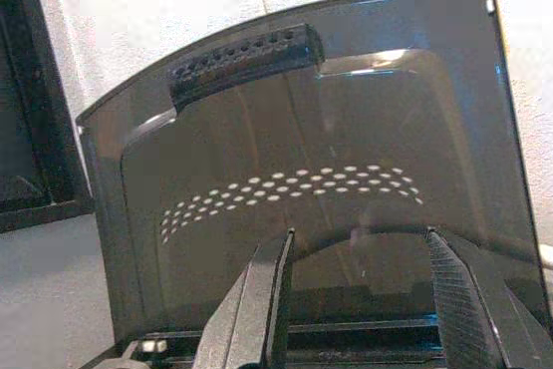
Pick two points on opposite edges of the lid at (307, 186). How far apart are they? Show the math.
Actual size ≈ 27.9 cm
Opposite edges: (278, 13), (331, 321)
Size in the image = √((331 − 278)² + (321 − 13)²) = 313 px
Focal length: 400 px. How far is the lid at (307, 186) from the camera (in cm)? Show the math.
Depth = focal length × actual size / size in the image = 400 × 27.9 / 313 = 35.7 cm
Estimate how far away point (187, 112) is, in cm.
39.1
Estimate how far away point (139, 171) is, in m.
0.42
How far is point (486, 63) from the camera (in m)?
0.30
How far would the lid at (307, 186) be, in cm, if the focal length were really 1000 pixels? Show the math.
Depth = focal length × actual size / size in the image = 1000 × 27.9 / 313 = 89.1 cm
